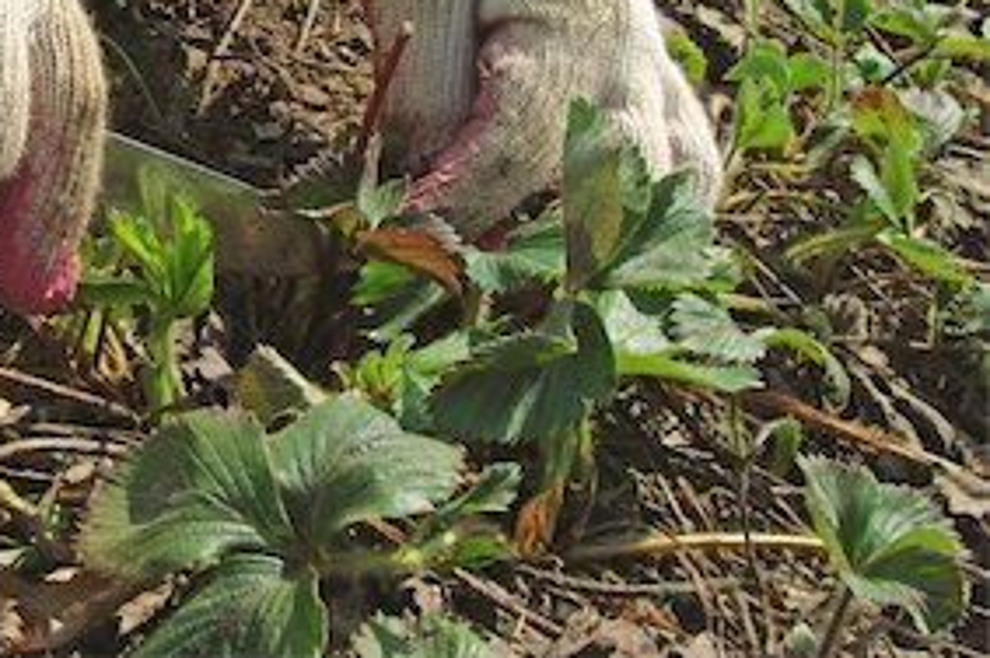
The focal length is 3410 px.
**Question:** Find the distance between the dry brown leaf @ column 47, row 607 and the camera. Answer in a sentence.
**Answer:** The camera sees the dry brown leaf @ column 47, row 607 at a depth of 72.6 centimetres.

**Question:** Which is closer: the surface at column 816, row 148, the green seedling @ column 155, row 285? Answer in a sentence.
**Answer:** Comparing how far the surface at column 816, row 148 and the green seedling @ column 155, row 285 are from the camera, the nearer is the green seedling @ column 155, row 285.

**Question:** Estimate the distance that separates the plant stem @ column 690, row 544 and the surface at column 603, row 180. Answer in a sentence.
**Answer:** Going straight from the plant stem @ column 690, row 544 to the surface at column 603, row 180 covers 9.5 centimetres.

**Question:** How much is the distance from the surface at column 932, row 173 to the glove fingers @ column 50, row 162? Answer in a sentence.
**Answer:** From the surface at column 932, row 173 to the glove fingers @ column 50, row 162 it is 26.6 centimetres.

**Question:** What's the camera depth reading for the plant stem @ column 690, row 544? Answer in a sentence.
**Answer:** The camera's distance to the plant stem @ column 690, row 544 comes out to 77.1 centimetres.

**Question:** quick q: the glove fingers @ column 50, row 162 under 200 centimetres from the cam?
**Answer:** Yes

**Question:** What's the distance from my viewpoint to the surface at column 603, row 180? Answer in a sentence.
**Answer:** Looking through the camera, the surface at column 603, row 180 is about 73.2 centimetres away.

